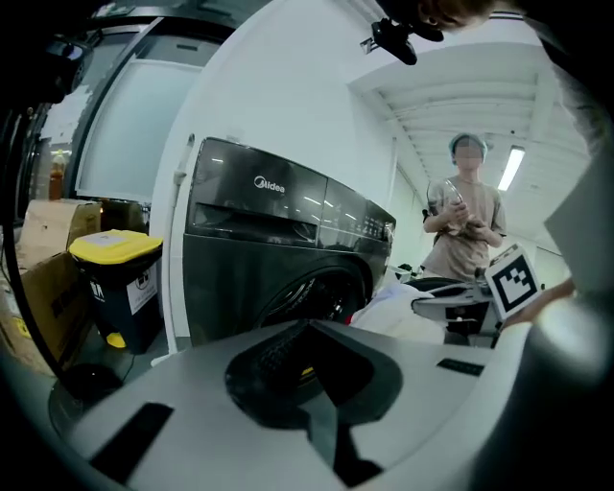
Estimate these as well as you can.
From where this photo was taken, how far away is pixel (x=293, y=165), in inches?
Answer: 8.2 inches.
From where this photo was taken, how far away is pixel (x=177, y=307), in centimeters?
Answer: 59.7 centimeters.
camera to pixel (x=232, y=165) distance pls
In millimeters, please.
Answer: 167 millimeters.
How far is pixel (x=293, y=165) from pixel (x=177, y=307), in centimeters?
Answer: 89.8 centimeters.
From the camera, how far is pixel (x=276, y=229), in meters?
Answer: 0.219 meters.
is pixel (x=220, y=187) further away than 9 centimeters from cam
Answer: Yes.
